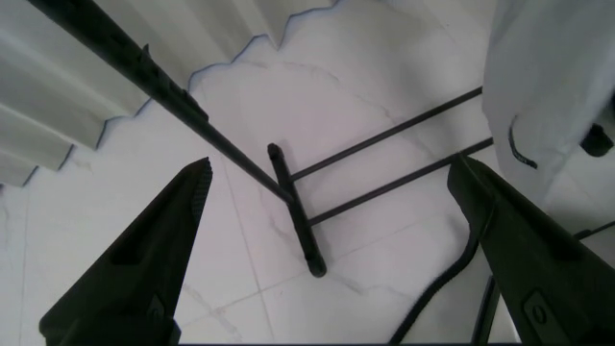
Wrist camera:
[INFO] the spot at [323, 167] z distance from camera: 883 mm
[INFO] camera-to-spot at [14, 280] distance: 1043 mm
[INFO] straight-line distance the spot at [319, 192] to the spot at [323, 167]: 73 mm
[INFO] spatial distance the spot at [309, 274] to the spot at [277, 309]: 122 mm
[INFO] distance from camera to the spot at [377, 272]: 755 mm
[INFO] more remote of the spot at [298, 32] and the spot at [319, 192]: the spot at [298, 32]
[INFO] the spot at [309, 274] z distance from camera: 797 mm
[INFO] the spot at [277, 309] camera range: 785 mm
